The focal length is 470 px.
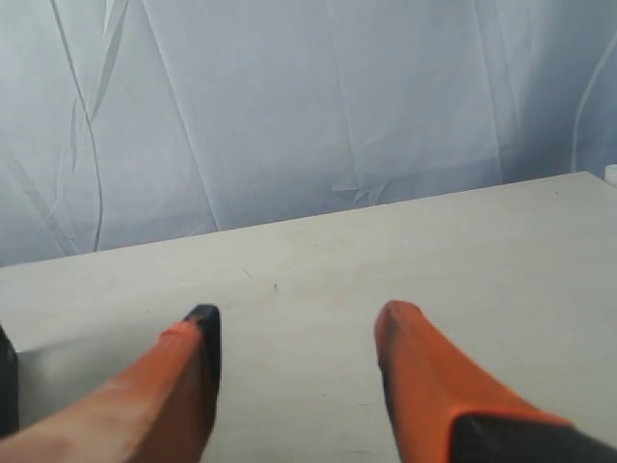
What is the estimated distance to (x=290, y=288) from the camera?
568 mm

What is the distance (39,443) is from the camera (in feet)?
0.199

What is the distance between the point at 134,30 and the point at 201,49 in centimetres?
10.1

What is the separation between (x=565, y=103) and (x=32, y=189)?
0.904 meters

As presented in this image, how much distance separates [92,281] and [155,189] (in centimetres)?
21.6

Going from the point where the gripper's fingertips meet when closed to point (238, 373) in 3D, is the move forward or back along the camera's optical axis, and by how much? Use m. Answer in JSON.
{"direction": "forward", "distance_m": 0.329}

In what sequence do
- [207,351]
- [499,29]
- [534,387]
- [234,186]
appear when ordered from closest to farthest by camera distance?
[207,351]
[534,387]
[499,29]
[234,186]

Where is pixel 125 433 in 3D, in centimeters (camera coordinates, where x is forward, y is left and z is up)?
(6.4, 2.4, -3.0)

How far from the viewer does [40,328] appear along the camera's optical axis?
595 millimetres

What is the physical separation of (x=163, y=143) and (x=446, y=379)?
783 mm

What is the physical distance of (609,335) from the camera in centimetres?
40.5

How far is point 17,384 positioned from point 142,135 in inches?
17.15

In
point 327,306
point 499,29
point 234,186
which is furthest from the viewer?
point 234,186

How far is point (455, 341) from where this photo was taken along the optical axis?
1.421 feet

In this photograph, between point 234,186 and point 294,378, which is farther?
point 234,186

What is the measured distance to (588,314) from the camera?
0.432m

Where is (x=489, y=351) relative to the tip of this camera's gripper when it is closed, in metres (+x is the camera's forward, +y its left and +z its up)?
(0.294, -0.158, -0.089)

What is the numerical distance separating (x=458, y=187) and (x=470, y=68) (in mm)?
195

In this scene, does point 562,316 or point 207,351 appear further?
point 562,316

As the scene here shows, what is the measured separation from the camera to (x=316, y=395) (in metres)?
0.406

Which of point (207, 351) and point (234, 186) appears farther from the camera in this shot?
point (234, 186)

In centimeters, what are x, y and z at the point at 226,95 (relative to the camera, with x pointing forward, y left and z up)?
(75.4, 12.9, 18.3)

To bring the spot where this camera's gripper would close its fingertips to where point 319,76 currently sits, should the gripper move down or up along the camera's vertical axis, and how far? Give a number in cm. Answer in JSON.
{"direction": "up", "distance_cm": 23.8}

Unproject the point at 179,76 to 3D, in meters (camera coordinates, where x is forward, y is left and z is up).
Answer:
(0.746, 0.199, 0.211)

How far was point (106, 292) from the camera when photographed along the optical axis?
64.7 centimetres

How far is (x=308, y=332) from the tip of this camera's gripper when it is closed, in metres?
0.377

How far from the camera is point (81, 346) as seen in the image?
53.9 centimetres
